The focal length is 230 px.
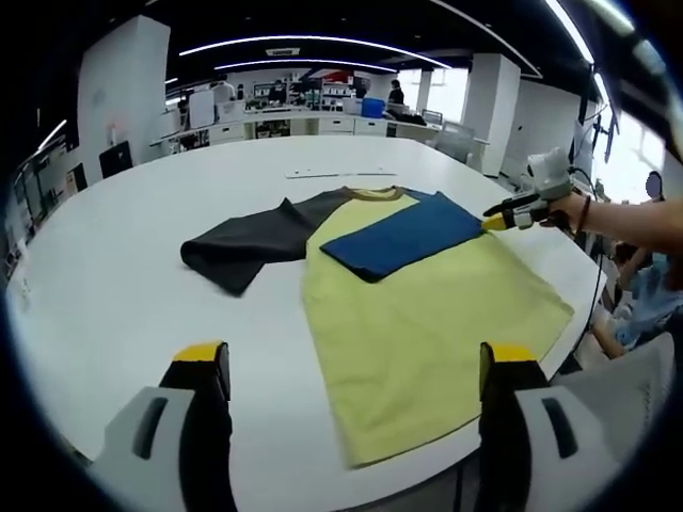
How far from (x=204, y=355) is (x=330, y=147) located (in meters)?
0.814

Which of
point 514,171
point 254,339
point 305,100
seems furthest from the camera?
point 305,100

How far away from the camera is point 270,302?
22.1cm

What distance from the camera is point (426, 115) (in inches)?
155.75

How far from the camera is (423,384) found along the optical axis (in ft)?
0.534

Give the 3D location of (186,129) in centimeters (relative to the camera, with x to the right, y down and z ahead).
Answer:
(-174.7, -127.4, 163.6)

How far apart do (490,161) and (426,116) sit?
1.623 meters

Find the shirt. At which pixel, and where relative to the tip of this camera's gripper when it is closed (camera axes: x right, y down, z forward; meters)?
(427, 320), offset (0.082, 0.023, 0.095)

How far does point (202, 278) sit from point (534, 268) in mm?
518

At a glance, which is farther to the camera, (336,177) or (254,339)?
(336,177)

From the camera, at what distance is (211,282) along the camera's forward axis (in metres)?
0.231

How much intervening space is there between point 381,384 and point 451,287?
15.4cm

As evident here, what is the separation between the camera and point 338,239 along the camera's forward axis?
1.014 feet

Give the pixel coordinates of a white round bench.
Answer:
(117,288)

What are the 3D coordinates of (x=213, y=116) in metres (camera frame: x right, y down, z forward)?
(-1.397, -1.353, 1.667)

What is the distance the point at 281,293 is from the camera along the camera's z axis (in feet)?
0.761

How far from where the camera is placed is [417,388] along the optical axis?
0.160m

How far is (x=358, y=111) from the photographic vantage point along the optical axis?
8.242ft

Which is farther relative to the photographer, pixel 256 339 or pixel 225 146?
pixel 225 146
